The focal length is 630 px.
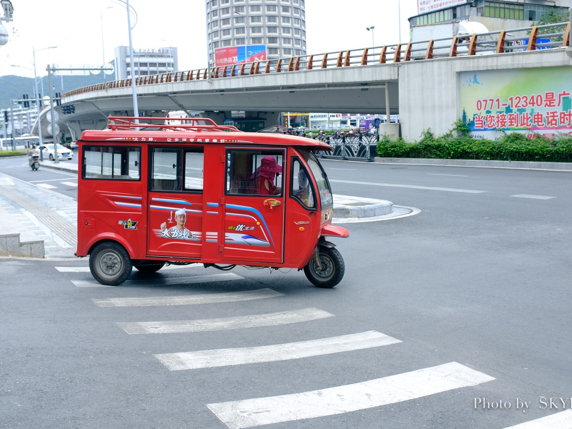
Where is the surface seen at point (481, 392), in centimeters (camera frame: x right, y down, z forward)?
(160, 145, 514)

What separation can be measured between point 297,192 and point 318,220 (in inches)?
19.3

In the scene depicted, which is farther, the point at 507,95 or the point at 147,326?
the point at 507,95

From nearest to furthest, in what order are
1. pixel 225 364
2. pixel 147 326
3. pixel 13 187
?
1. pixel 225 364
2. pixel 147 326
3. pixel 13 187

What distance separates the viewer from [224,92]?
53.1m

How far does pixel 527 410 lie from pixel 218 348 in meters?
2.99

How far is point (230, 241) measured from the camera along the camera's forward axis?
29.6 ft

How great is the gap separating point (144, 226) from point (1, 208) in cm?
1118

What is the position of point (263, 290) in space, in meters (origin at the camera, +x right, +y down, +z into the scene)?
(-0.33, 1.11, 9.25)

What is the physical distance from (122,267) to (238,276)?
1870 millimetres

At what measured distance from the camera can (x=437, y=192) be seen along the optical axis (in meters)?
19.6

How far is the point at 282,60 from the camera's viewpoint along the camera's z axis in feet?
147

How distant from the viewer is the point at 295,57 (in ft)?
141

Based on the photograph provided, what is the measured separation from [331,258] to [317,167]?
4.48 ft

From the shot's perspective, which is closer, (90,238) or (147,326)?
(147,326)

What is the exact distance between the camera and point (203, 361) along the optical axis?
234 inches

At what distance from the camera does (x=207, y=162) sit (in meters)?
9.04

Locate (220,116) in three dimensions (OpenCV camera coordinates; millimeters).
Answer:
(-7415, -11067, 71349)

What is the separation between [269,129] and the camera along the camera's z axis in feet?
52.9

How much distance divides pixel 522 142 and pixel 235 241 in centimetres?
2198

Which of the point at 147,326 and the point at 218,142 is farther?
the point at 218,142

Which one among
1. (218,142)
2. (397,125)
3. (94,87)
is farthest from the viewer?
(94,87)

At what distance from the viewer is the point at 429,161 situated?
31.5 metres
